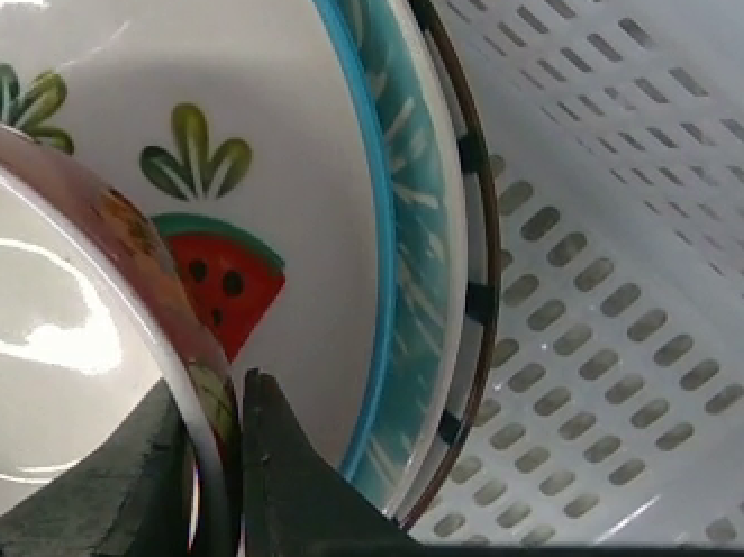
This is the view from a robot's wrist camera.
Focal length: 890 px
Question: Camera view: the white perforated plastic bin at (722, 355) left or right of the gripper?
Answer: right

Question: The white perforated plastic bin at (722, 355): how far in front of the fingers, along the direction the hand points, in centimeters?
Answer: approximately 4.7 cm

